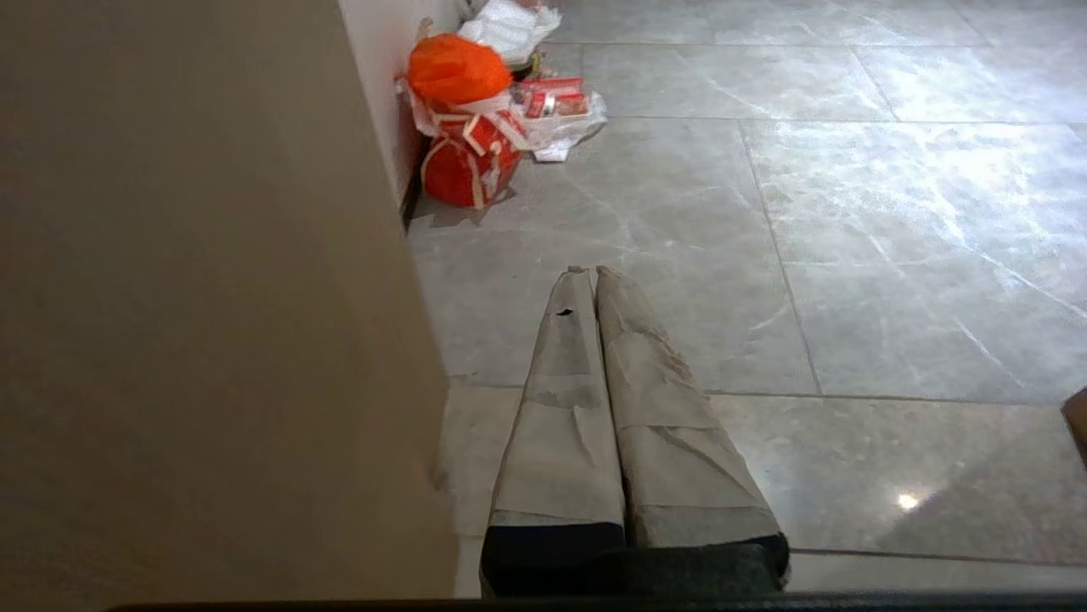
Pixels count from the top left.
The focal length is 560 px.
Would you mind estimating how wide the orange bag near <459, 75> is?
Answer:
6.9 in.
